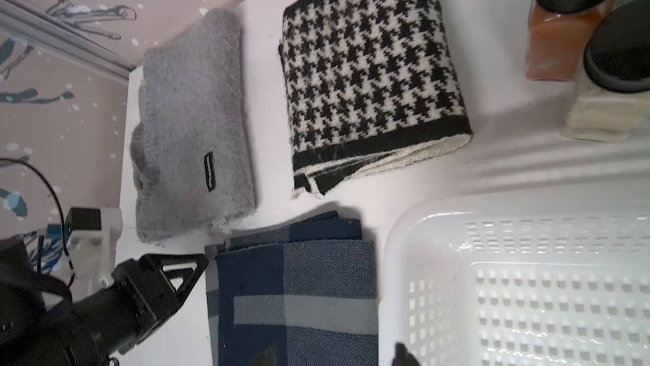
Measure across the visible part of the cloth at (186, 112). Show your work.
Actual span ≈ 28.7 cm
Edge pixels: (181, 37), (196, 228)
Span in the image = √((196 - 181)² + (228 - 37)²) = 192 px
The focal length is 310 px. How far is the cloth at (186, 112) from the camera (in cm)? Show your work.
Distance = focal length × actual span / span in the image = 310 × 28.7 / 192 = 46.3 cm
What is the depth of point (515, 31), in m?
0.284
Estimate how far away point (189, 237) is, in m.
0.469
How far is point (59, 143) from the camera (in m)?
0.567
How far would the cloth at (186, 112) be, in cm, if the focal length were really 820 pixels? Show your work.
Distance = focal length × actual span / span in the image = 820 × 28.7 / 192 = 122.6 cm
